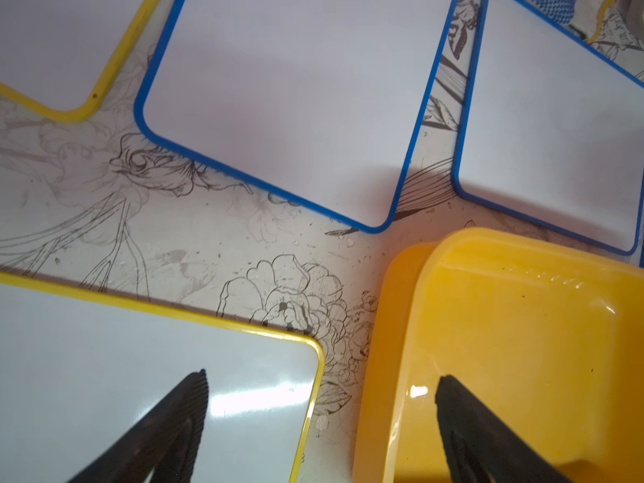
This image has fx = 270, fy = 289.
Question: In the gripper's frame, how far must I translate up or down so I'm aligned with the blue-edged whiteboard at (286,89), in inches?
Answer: up 3.5 inches

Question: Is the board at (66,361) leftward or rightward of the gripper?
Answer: left

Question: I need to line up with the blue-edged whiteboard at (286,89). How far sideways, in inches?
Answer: left 1.2 inches

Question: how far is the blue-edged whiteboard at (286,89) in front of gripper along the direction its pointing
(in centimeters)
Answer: 17.9 centimeters

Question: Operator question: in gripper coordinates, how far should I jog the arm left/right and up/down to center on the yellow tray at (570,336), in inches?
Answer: right 11.2 inches and down 5.8 inches

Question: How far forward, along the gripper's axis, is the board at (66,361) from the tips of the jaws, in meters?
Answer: 0.060 meters

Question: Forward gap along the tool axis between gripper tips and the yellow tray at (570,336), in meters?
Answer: 0.166 meters

